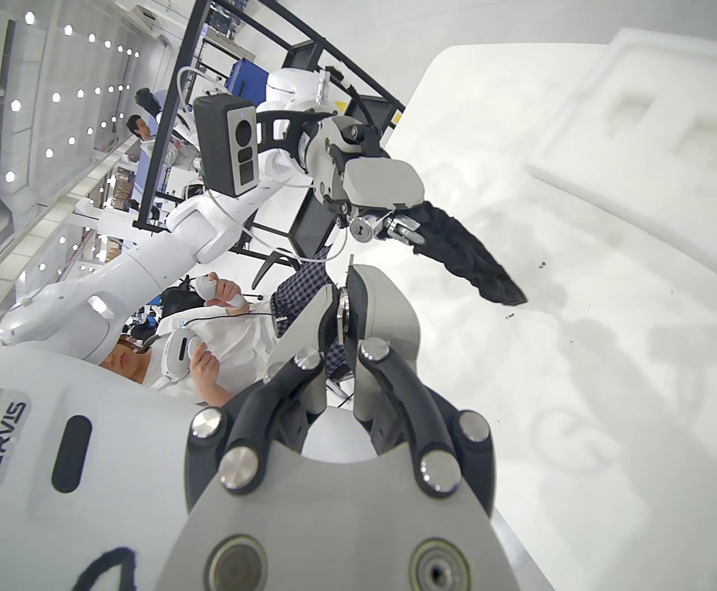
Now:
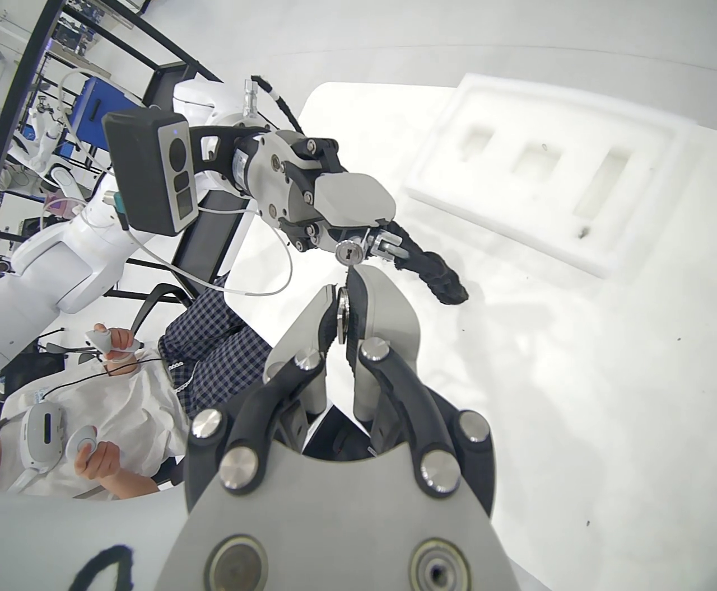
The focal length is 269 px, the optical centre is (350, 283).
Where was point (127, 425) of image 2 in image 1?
[239, 358]
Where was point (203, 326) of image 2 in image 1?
[306, 289]
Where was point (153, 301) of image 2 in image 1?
[270, 262]
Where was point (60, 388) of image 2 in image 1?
[196, 320]
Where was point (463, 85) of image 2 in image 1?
[617, 42]
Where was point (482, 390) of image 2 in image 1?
[579, 416]
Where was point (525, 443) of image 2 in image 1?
[619, 488]
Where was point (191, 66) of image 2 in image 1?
[318, 44]
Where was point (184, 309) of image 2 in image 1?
[293, 272]
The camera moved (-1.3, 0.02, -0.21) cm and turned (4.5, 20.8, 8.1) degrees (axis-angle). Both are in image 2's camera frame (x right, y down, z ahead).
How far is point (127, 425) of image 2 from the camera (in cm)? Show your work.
Match in image 1: (239, 358)
Lens distortion: too large to triangulate
Depth by eye ~ 66.3 cm
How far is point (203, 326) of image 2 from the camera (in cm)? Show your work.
Match in image 1: (306, 289)
Lens distortion: small
With the camera's turn undone = (306, 289) rotated by (-4.5, -20.8, -8.1) degrees = (197, 327)
Shift in x = 197 - 203 = -6 px, too small to triangulate
Depth by eye ~ 81.0 cm
